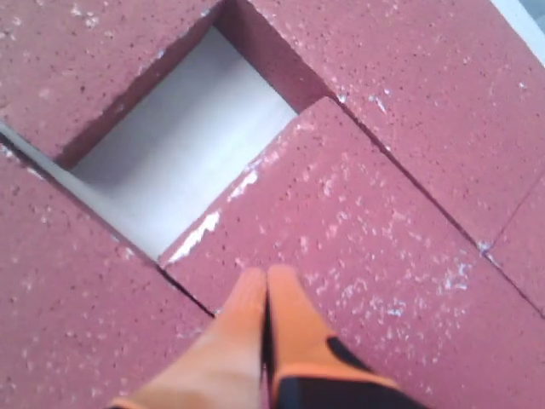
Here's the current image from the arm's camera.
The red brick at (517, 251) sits 18.0 cm from the gripper's fingertips.
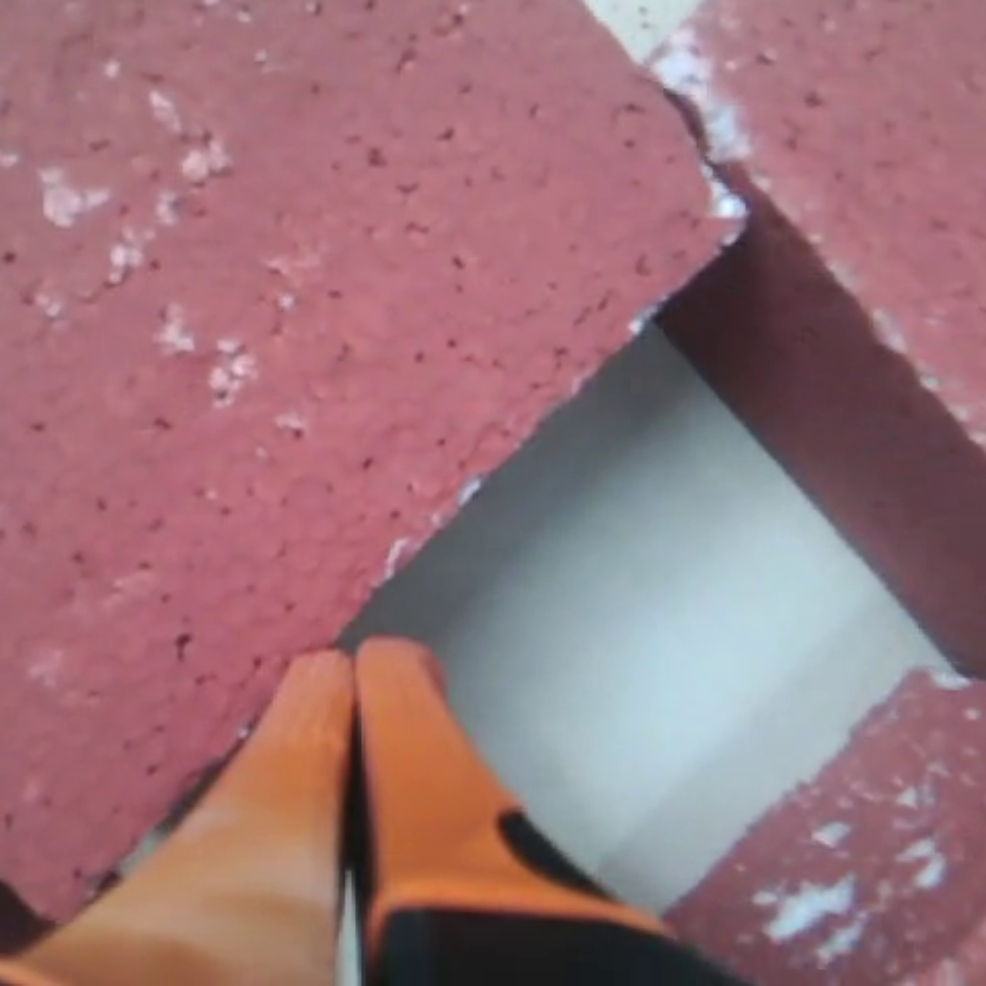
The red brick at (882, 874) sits 8.2 cm from the gripper's fingertips.
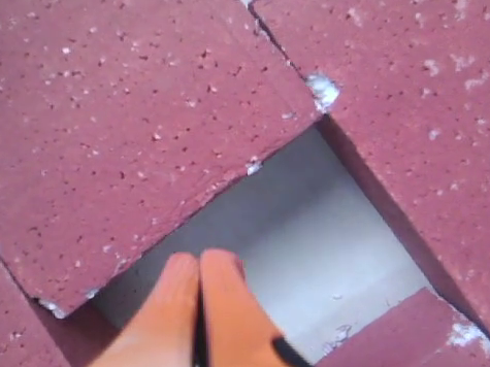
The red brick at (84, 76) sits 9.1 cm from the gripper's fingertips.
